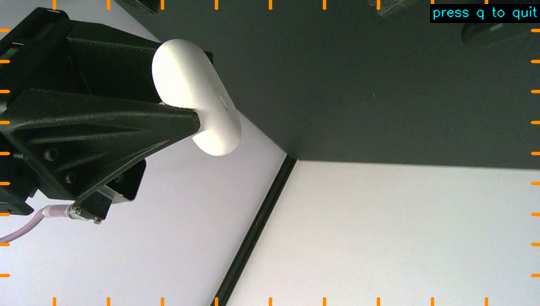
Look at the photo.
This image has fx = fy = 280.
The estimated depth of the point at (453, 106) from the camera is sixteen inches.
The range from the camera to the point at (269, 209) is thirty-four inches.
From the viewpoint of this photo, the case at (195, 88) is five inches away.
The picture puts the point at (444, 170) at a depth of twenty-two inches.
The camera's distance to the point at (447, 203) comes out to twenty inches.
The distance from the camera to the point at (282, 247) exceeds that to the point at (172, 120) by twenty-four inches.
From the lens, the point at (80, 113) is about five inches away.
